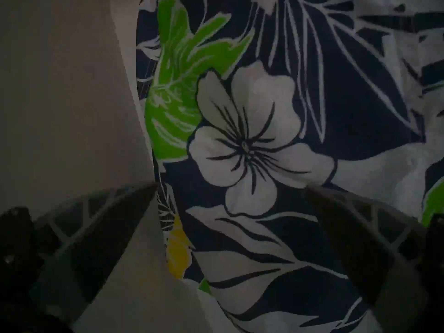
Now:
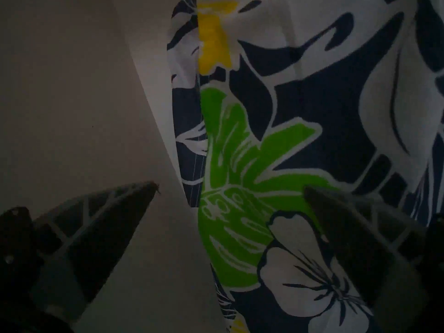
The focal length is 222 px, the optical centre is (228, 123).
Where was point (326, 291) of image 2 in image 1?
[239, 157]
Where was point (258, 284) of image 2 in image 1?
[186, 156]
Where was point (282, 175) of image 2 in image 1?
[203, 47]
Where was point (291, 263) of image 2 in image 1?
[213, 137]
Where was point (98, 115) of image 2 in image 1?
[76, 34]
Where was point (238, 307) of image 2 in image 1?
[169, 179]
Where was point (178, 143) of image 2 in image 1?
[137, 51]
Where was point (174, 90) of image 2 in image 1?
[140, 12]
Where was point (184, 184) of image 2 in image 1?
[138, 82]
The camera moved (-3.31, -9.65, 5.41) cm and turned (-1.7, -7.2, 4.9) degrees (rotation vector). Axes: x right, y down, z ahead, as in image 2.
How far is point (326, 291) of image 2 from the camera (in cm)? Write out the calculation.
In image 1: (239, 157)
Lens distortion: too large to triangulate
Depth by eye ≈ 14.0 cm
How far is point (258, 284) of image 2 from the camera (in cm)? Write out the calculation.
In image 1: (186, 156)
Lens distortion: too large to triangulate
Depth by eye ≈ 15.9 cm
